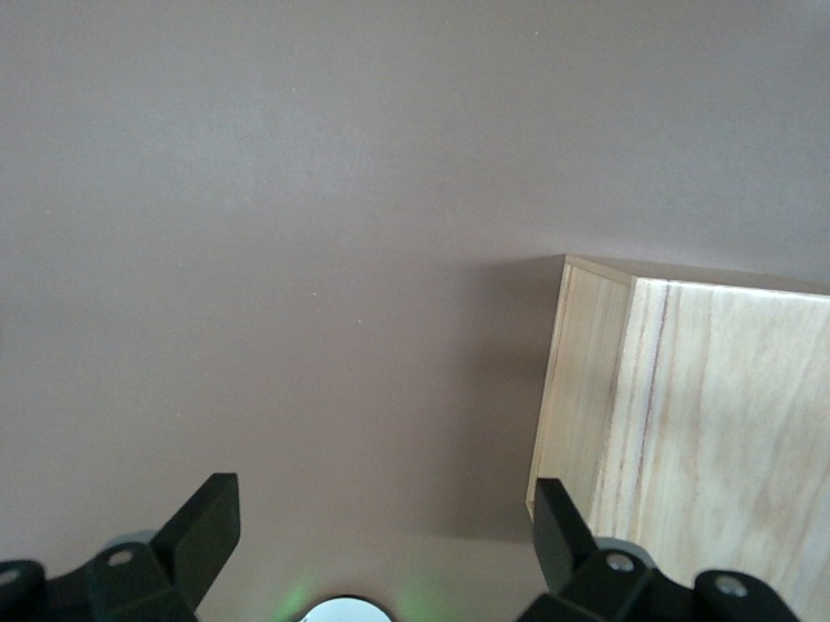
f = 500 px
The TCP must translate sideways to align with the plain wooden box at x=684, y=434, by 248 millimetres to the right.
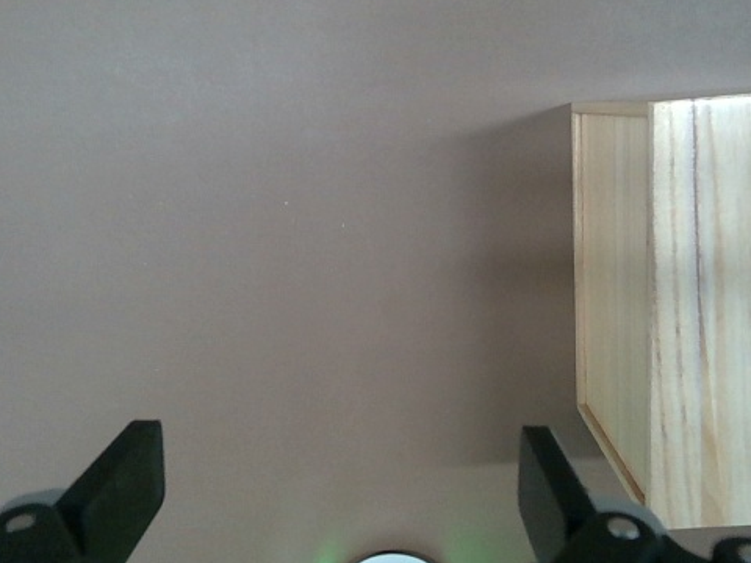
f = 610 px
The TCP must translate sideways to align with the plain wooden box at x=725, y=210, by 259 millimetres to the right.
